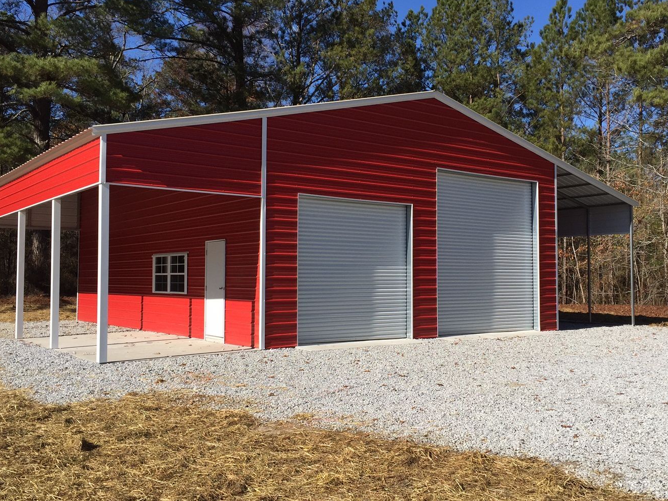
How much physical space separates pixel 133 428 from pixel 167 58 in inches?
795

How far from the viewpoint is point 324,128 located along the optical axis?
10.4 m

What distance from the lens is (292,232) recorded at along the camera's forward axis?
390 inches

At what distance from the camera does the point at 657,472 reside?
397 centimetres

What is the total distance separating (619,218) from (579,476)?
1241 cm

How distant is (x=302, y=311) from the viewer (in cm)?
1003

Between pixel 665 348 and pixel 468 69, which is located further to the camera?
pixel 468 69

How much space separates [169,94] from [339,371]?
63.8 ft

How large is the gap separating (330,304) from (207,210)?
298cm

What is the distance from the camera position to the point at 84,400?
6304mm

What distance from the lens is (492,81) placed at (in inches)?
962

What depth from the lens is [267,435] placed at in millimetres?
4937

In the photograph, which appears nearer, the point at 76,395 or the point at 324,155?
the point at 76,395

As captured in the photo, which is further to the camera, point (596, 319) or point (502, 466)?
point (596, 319)

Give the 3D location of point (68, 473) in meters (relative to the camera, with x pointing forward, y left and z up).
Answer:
(4.03, 1.70, -1.43)

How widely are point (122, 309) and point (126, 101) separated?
6.66 m

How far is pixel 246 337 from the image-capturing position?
10.1 m

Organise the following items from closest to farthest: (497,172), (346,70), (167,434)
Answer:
(167,434)
(497,172)
(346,70)

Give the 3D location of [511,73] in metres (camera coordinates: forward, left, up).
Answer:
(24.68, -7.19, 7.16)

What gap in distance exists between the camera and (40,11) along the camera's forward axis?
65.3 ft

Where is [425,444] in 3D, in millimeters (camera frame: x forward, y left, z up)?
(4617, -693, -1467)

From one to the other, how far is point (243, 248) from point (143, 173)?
2303 millimetres

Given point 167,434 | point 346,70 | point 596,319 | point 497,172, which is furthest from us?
point 346,70
